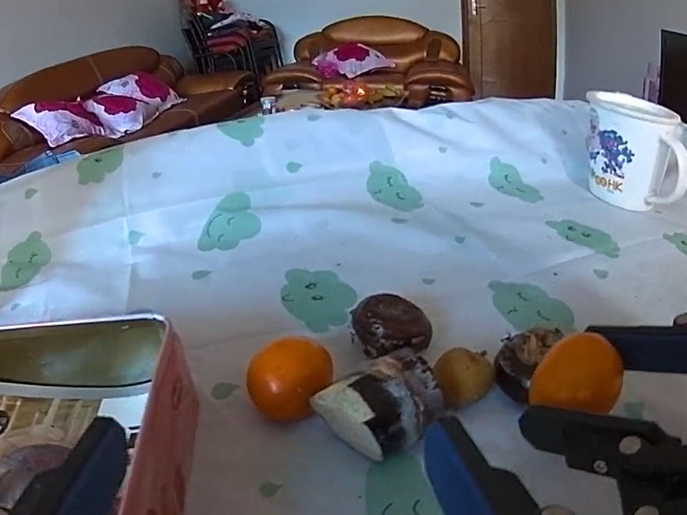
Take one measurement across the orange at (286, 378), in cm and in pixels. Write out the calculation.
Physical span ≈ 3.7 cm
Opposite edges: (263, 413), (312, 340)
Span in the image = √((312 - 263)² + (413 - 340)²) = 88 px
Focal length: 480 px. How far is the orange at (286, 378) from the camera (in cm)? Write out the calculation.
Depth = focal length × physical span / span in the image = 480 × 3.7 / 88 = 20.2 cm
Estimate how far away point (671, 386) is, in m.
0.178
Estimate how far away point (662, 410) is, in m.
0.169
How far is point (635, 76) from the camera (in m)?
2.108
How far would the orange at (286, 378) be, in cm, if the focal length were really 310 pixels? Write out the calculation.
Depth = focal length × physical span / span in the image = 310 × 3.7 / 88 = 13.0 cm
